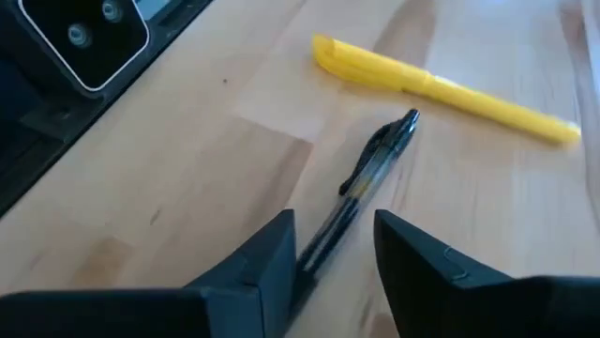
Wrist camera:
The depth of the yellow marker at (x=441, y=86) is 0.15 m.
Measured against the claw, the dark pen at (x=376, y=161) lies right.
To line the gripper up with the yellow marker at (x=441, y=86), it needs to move 0.06 m right.
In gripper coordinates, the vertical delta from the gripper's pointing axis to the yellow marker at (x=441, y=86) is 0.04 m up.
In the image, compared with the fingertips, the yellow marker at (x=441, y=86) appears higher.
